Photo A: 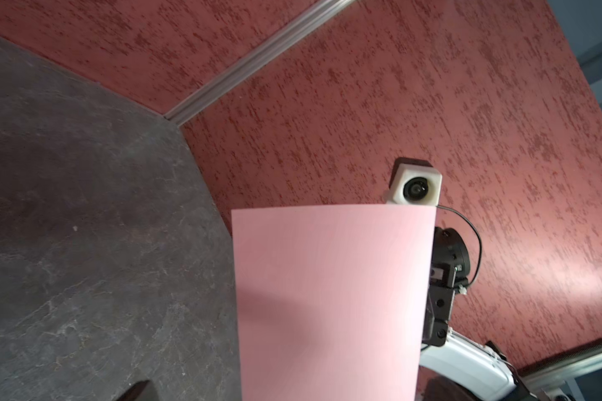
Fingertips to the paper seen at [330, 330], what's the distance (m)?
0.024 m
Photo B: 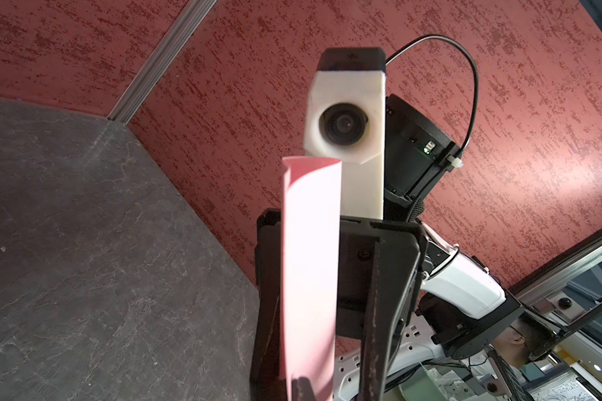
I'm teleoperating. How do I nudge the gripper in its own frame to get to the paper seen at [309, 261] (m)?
right: 0.005 m, up: 0.043 m and forward: 0.009 m
